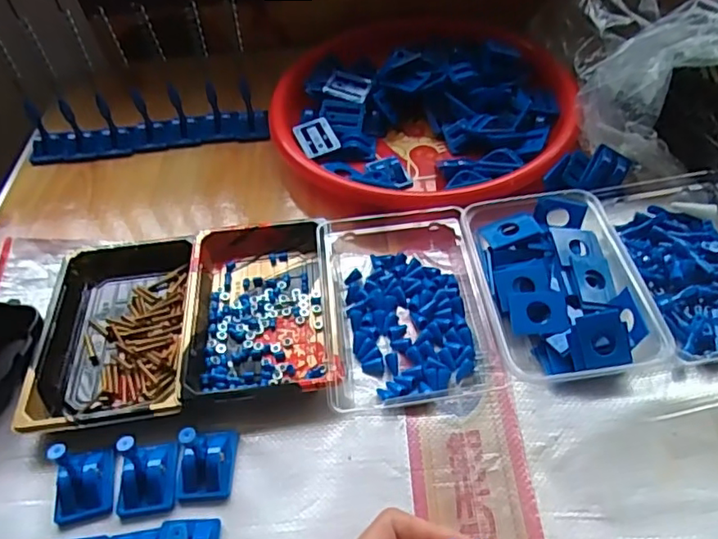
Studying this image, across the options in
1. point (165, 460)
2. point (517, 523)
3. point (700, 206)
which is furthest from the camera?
point (700, 206)

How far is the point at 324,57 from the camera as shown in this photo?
653mm

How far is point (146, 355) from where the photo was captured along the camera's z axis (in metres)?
0.45

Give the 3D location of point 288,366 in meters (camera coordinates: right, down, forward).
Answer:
(-0.051, 0.071, 0.433)

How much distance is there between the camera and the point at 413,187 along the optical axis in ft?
1.80

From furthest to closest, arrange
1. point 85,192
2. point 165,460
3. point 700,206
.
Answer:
point 85,192
point 700,206
point 165,460

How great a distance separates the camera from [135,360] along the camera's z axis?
44.6cm

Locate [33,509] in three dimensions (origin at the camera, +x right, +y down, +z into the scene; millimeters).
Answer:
(-204, 151, 385)

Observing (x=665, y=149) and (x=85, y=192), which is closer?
(x=665, y=149)

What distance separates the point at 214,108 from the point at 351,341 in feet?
1.05

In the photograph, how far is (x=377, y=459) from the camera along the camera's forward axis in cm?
38.1

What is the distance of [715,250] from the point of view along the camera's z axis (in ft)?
1.44

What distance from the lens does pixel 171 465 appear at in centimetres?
38.3

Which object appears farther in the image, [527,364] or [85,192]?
[85,192]

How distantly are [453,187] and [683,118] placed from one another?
0.23 m

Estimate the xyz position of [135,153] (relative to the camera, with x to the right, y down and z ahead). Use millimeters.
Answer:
(-231, -120, 627)

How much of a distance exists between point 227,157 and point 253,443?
12.81 inches

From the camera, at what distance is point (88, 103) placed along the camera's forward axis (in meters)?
0.61

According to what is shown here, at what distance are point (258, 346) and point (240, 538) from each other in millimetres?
136

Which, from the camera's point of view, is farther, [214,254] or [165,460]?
[214,254]

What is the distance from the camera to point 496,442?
0.38 meters

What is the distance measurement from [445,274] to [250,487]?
0.21 m

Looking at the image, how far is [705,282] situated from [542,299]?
0.14 meters
